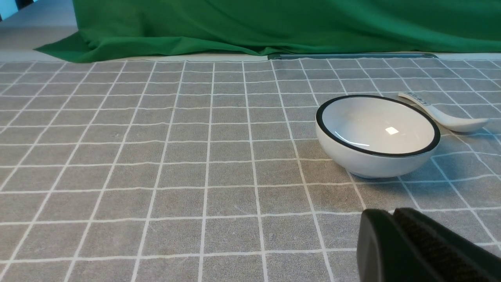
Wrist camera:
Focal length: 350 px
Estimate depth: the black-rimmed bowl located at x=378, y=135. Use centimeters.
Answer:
37.1 cm
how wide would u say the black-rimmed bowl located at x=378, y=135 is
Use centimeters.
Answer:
11.1 cm
